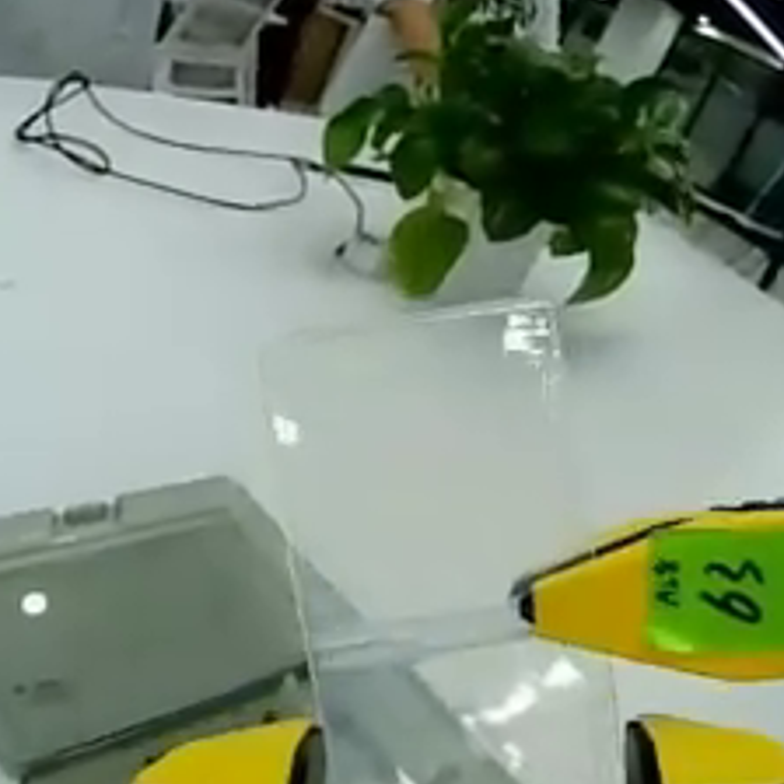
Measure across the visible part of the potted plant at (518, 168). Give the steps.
Real span ≈ 26.6 cm
Edge pixels: (435, 77), (621, 281)
Apparent span = √((621 − 435)² + (281 − 77)²) = 276 px
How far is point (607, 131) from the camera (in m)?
0.612
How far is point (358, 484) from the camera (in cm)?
13.4
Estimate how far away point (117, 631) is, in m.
0.257
